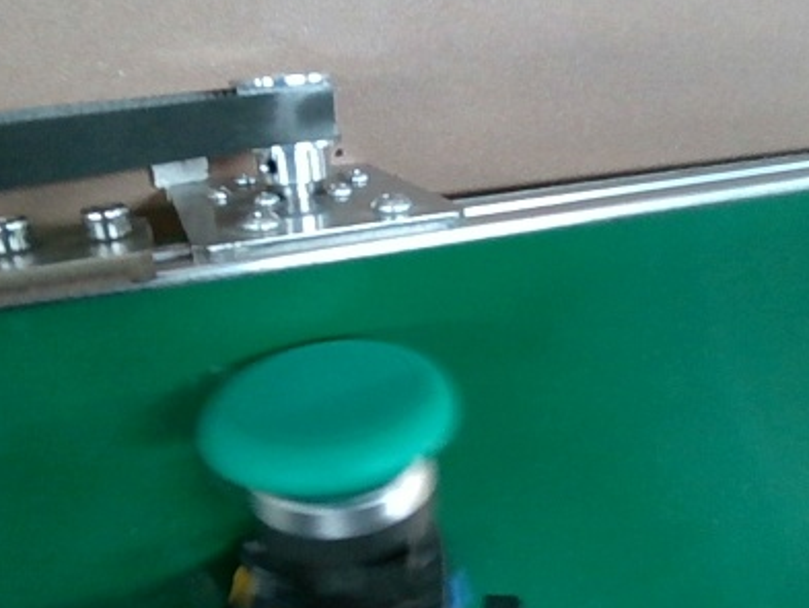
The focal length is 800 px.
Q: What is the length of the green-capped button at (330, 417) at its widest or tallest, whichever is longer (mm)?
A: 44
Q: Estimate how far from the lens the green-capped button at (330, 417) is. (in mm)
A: 130
